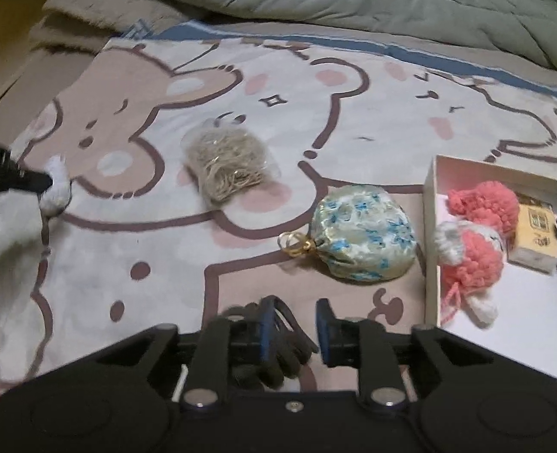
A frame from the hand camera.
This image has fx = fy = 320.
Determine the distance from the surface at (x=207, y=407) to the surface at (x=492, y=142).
approximately 0.420 m
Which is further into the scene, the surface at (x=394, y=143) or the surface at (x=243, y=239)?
the surface at (x=394, y=143)
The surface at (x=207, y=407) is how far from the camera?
approximately 0.053 m
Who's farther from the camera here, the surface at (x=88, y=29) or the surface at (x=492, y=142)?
the surface at (x=88, y=29)
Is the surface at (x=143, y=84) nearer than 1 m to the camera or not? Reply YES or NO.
YES
